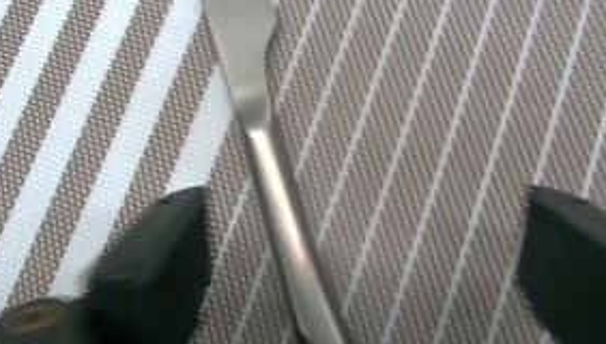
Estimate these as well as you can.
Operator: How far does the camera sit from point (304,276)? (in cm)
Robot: The camera's distance to point (304,276) comes out to 12.8 centimeters.
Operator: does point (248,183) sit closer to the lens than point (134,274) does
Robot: No.
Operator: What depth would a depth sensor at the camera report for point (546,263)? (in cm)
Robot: The camera is separated from point (546,263) by 8.2 centimeters.
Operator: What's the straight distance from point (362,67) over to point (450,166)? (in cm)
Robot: The Euclidean distance from point (362,67) to point (450,166) measures 3.9 centimeters.
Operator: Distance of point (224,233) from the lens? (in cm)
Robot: By my estimate, point (224,233) is 13.5 centimeters from the camera.
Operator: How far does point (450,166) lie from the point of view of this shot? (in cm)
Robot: The range from the camera to point (450,166) is 13.0 centimeters.
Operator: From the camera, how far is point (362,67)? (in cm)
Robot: By my estimate, point (362,67) is 14.0 centimeters from the camera.
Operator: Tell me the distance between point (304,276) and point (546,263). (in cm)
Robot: The vector from point (304,276) to point (546,263) has a length of 6.5 centimeters.
